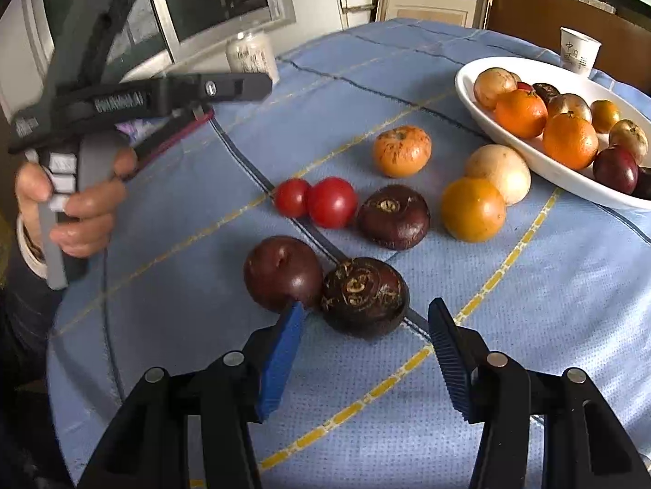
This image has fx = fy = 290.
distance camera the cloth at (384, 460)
9.4cm
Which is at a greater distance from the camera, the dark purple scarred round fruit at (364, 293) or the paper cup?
The paper cup
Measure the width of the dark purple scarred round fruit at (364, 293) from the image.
4.2cm
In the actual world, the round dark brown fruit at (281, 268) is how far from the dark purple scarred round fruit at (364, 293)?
4.0cm
